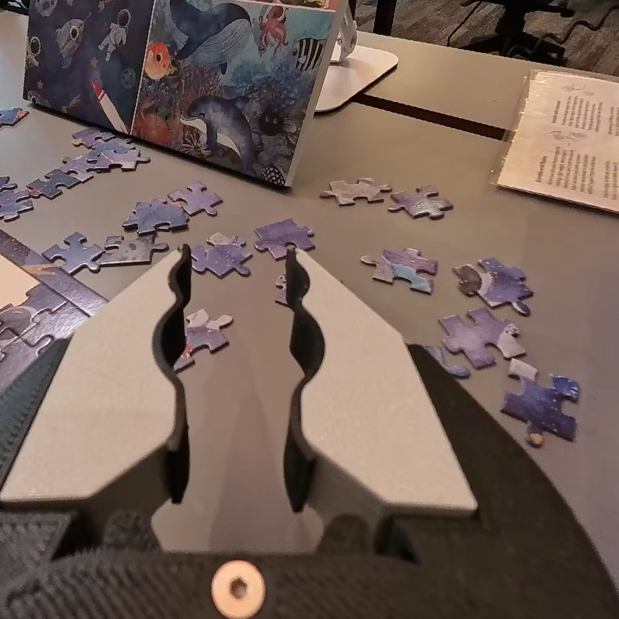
Question: In this picture, how far from the camera is the printed sheet at (602, 143)?
A) 365 mm B) 235 mm
Answer: A

Question: I'm checking: pixel (456, 139) further than 900 mm from the camera?
A) No B) Yes
Answer: A

Question: Work out how far pixel (315, 304) is from the printed sheet at (602, 143).
A) 361 mm B) 706 mm
Answer: A

Question: what is distance of pixel (395, 129) to the camera
A) 377 mm B) 175 mm
Answer: A

Question: depth from camera for pixel (315, 304)
A) 106 mm B) 196 mm
Answer: A

Question: depth of pixel (407, 169)
A) 170 mm B) 336 mm
Answer: B

